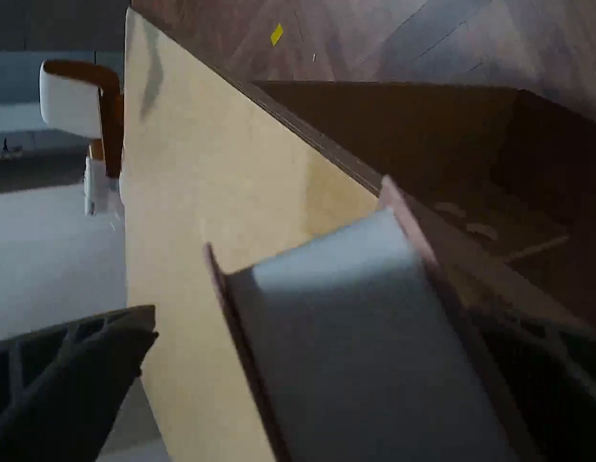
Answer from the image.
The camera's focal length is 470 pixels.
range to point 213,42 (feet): 7.1
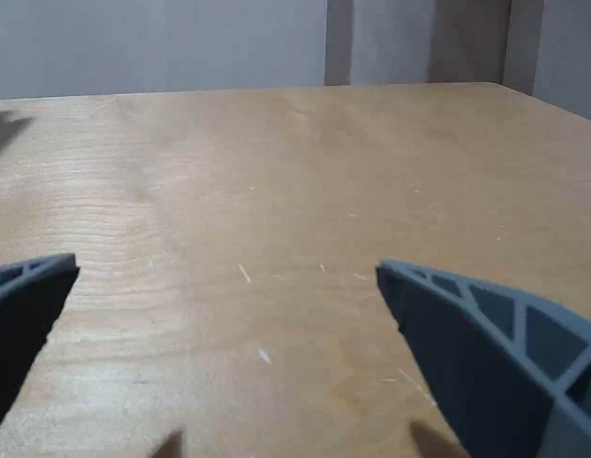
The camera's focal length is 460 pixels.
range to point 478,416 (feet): 0.3
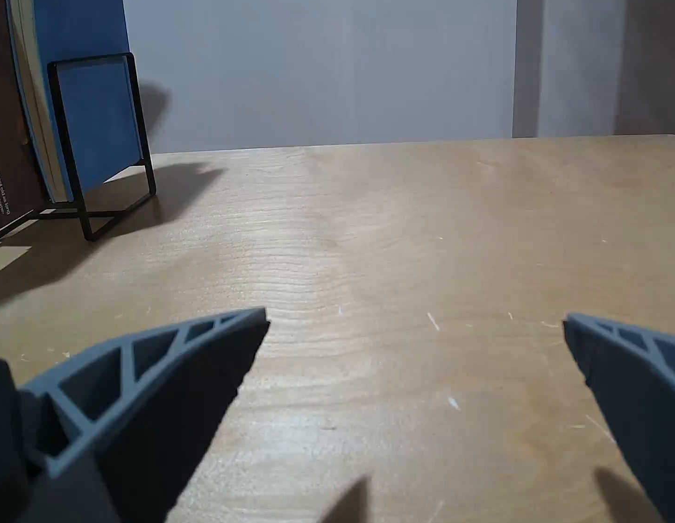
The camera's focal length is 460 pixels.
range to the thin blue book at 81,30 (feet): 1.2
